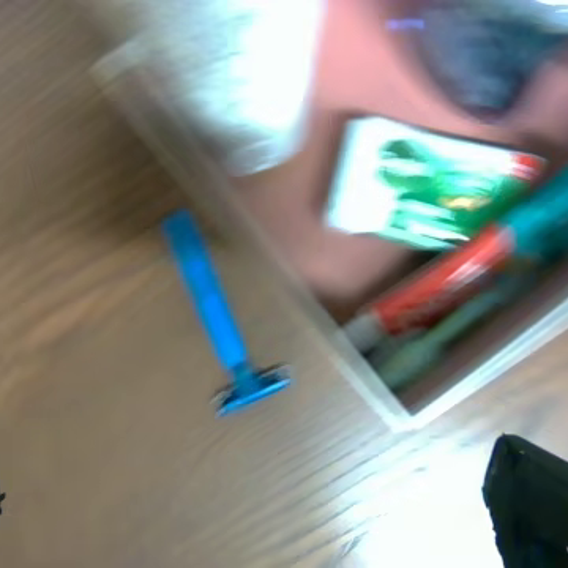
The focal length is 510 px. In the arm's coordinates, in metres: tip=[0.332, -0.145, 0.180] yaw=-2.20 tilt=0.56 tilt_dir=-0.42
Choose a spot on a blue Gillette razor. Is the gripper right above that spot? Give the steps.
Blue Gillette razor: at (256, 384)
Spot straight below the gripper: (272, 379)
Error right in the picture ≈ -0.009 m
Error up in the picture ≈ -0.003 m
Picture right, in the arm's axes = (cos(yaw), sin(yaw)) = (cos(-2.20), sin(-2.20)) = (-0.589, -0.808)
Picture up, in the arm's axes = (-sin(yaw), cos(yaw)) = (0.808, -0.589)
Move = error right · picture right + error up · picture up = -0.009 · (-0.589, -0.808) + (-0.003) · (0.808, -0.589) = (0.003, 0.009) m
Target = tip + move = (0.332, -0.145) + (0.003, 0.009) = (0.335, -0.136) m
Length of the move = √(0.003² + 0.009²) = 0.009 m
Lined up (within 0.02 m)? 0.009 < 0.02, so yes
